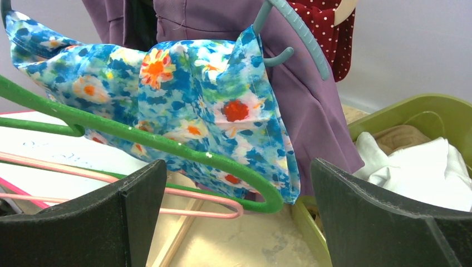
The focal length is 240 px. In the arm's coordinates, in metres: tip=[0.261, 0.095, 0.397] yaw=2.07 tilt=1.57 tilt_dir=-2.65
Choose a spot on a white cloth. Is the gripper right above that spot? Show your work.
White cloth: at (422, 172)
Spot straight below the gripper: (238, 163)
Offset right in the picture ≈ 0.285 m
Offset up in the picture ≈ 0.126 m (measured in the arm's xy plane; from this camera angle, the point appears below the landing spot)
Picture right, in the arm's axes = (cos(yaw), sin(yaw)) = (cos(2.07), sin(2.07)) = (-0.479, 0.878)
Picture up, in the arm's axes = (-sin(yaw), cos(yaw)) = (-0.878, -0.479)
Move = offset right × picture right + offset up × picture up = 0.285 × (-0.479, 0.878) + 0.126 × (-0.878, -0.479) = (-0.247, 0.190) m
Goal = tip + move = (0.261, 0.095) + (-0.247, 0.190) = (0.014, 0.285) m
Distance to move = √((-0.247)² + 0.190²) = 0.312 m
Lined up (within 0.02 m)? 0.312 ≥ 0.02, so no
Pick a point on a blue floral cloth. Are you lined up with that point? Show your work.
Blue floral cloth: at (186, 91)
Spot straight below the gripper: (238, 163)
Offset right in the picture ≈ -0.055 m
Offset up in the picture ≈ 0.103 m
Picture right, in the arm's axes = (cos(yaw), sin(yaw)) = (cos(2.07), sin(2.07)) = (-0.479, 0.878)
Picture up, in the arm's axes = (-sin(yaw), cos(yaw)) = (-0.878, -0.479)
Move = offset right × picture right + offset up × picture up = -0.055 × (-0.479, 0.878) + 0.103 × (-0.878, -0.479) = (-0.064, -0.098) m
Goal = tip + move = (0.261, 0.095) + (-0.064, -0.098) = (0.197, -0.003) m
Distance to move = √((-0.064)² + (-0.098)²) = 0.117 m
Lined up (within 0.02 m)? 0.117 ≥ 0.02, so no
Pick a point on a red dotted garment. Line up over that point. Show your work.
Red dotted garment: at (323, 27)
Spot straight below the gripper: (238, 163)
Offset right in the picture ≈ 0.101 m
Offset up in the picture ≈ 0.201 m
Picture right, in the arm's axes = (cos(yaw), sin(yaw)) = (cos(2.07), sin(2.07)) = (-0.479, 0.878)
Picture up, in the arm's axes = (-sin(yaw), cos(yaw)) = (-0.878, -0.479)
Move = offset right × picture right + offset up × picture up = 0.101 × (-0.479, 0.878) + 0.201 × (-0.878, -0.479) = (-0.225, -0.008) m
Goal = tip + move = (0.261, 0.095) + (-0.225, -0.008) = (0.036, 0.087) m
Distance to move = √((-0.225)² + (-0.008)²) = 0.225 m
Lined up before the move (within 0.02 m)? 0.225 ≥ 0.02, so no
